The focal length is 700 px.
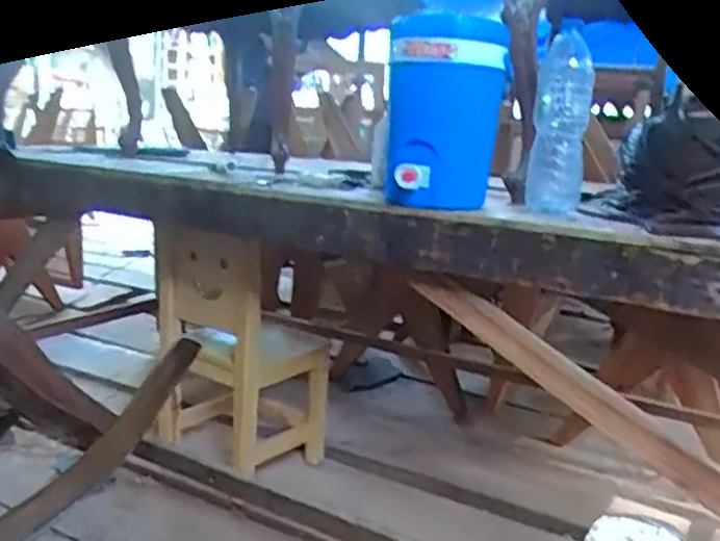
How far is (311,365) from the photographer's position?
1.728 metres

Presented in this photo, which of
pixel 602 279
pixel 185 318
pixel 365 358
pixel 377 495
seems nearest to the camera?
pixel 602 279

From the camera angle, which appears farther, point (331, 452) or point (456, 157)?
point (331, 452)

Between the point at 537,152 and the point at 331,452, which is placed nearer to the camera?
the point at 537,152

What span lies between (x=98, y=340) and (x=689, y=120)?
193.5cm

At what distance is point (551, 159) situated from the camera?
108.5 cm

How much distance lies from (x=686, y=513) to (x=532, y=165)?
97.7 centimetres

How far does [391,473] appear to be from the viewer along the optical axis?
177.0 cm

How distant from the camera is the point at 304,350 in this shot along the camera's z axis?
1708mm

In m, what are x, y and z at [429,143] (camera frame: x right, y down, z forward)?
(0.102, -0.189, 1.037)

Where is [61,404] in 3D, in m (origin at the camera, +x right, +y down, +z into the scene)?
(-0.364, 0.163, 0.855)

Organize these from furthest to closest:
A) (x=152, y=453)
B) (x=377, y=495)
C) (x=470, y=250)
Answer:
1. (x=377, y=495)
2. (x=152, y=453)
3. (x=470, y=250)

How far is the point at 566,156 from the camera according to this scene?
105.7 centimetres

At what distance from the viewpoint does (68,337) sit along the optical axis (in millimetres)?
2205

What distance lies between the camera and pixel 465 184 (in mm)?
1059

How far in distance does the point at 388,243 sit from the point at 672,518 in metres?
0.997

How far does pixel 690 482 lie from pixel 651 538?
0.154 metres

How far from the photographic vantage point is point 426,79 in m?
0.987

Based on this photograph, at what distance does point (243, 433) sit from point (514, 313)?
758 mm

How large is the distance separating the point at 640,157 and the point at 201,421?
128.1 centimetres

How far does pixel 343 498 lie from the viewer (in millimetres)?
1587

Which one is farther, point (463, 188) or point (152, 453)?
point (152, 453)

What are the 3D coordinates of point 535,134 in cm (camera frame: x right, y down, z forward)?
(27.1, -21.0, 108.1)
